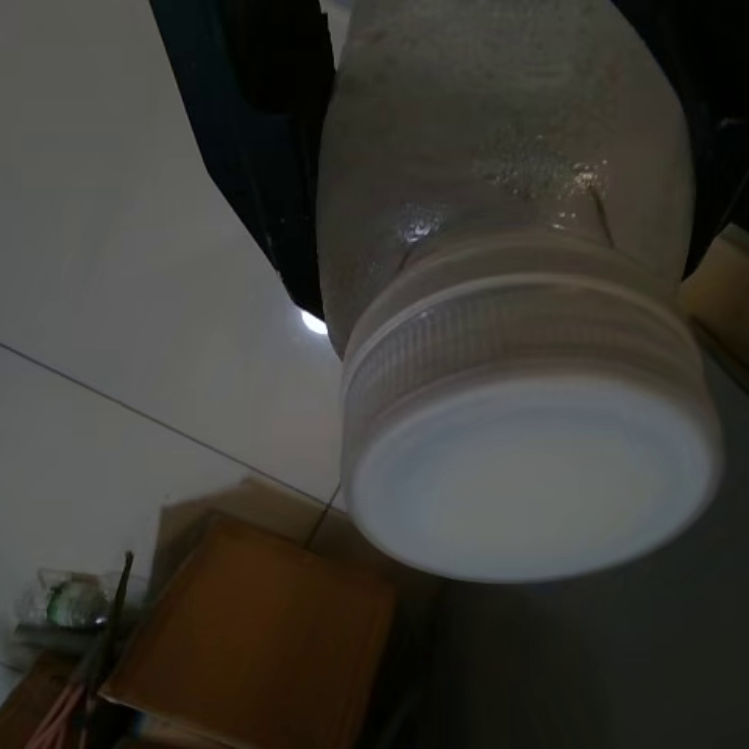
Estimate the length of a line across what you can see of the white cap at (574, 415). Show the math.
Physical span ≈ 3.7 cm
Endpoints: (345, 415), (713, 415)
Span in pixels = 713 - 345 = 368 px
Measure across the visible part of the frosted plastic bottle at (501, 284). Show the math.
Physical span ≈ 4.3 cm
Endpoints: (325, 302), (682, 266)
Span in pixels = sqrt((682 - 325)^2 + (302 - 266)^2) = 359 px
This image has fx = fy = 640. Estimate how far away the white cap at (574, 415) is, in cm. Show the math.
Distance from the camera = focal length * physical span / span in pixels = 640 * 3.7 / 368 = 6.4 cm
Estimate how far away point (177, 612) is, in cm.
79.6
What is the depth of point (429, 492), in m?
0.066
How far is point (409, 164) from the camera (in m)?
0.069
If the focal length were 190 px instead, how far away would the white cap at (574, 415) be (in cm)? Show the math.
Distance from the camera = focal length * physical span / span in pixels = 190 * 3.7 / 368 = 1.9 cm
